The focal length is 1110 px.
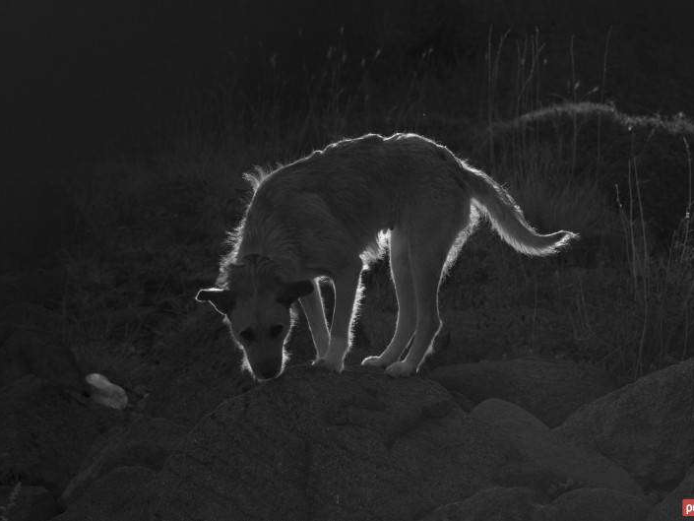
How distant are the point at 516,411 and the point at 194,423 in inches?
97.1

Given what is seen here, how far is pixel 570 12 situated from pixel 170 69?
723 centimetres

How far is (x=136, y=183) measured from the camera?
14186 mm

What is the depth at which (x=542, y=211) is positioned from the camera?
11629 mm

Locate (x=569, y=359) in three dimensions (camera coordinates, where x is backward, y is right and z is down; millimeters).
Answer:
(-9033, 1809, 809)

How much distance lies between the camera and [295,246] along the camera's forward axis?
634 centimetres

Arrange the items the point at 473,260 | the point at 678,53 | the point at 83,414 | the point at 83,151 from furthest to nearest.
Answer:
the point at 678,53, the point at 83,151, the point at 473,260, the point at 83,414

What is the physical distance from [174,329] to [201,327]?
2397mm

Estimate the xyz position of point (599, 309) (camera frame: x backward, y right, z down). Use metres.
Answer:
(-9.65, 2.20, 0.43)

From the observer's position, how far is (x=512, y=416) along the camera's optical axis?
278 inches

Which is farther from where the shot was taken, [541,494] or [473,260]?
[473,260]

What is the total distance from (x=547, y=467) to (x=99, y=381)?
16.4 feet

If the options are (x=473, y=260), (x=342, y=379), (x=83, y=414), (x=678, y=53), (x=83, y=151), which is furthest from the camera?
(x=678, y=53)

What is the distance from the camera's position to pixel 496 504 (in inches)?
207

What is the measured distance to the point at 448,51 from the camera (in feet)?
59.4

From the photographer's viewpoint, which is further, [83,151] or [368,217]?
[83,151]

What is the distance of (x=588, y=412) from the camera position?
7.16 meters

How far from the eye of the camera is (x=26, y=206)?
44.9ft

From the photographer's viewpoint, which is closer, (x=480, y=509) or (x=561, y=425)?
(x=480, y=509)

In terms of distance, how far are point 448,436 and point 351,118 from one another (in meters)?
9.74

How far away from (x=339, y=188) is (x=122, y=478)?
2276mm

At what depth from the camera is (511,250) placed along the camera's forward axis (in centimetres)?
1136

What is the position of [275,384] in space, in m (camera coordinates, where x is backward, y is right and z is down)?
(-6.20, -0.40, 0.69)
